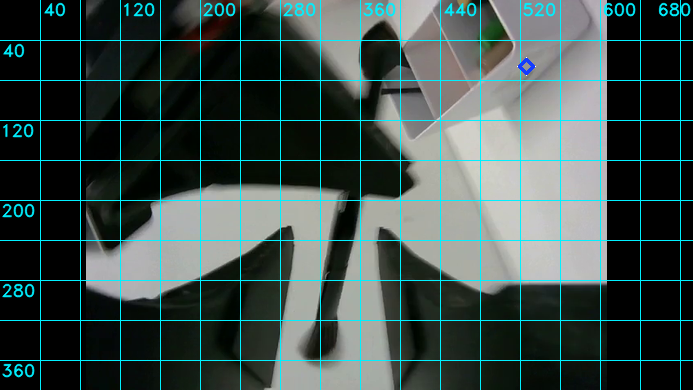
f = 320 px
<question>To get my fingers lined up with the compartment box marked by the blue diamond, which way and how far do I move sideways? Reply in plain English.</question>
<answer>It's 171 mm to the right.</answer>
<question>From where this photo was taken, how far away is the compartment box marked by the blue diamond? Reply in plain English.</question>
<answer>291 mm or so.</answer>
